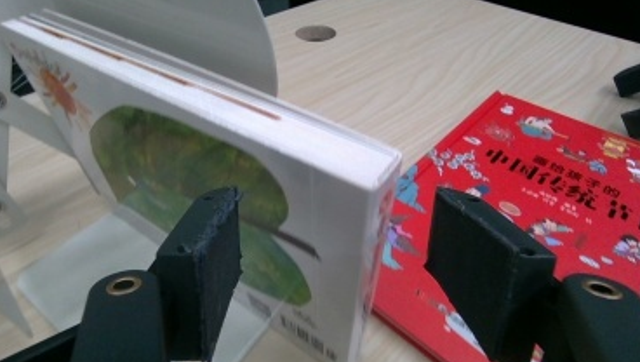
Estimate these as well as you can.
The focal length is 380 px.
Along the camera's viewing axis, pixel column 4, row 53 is 156 millimetres out.
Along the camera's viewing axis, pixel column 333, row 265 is 117 millimetres out.
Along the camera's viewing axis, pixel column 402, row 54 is 421 millimetres out.
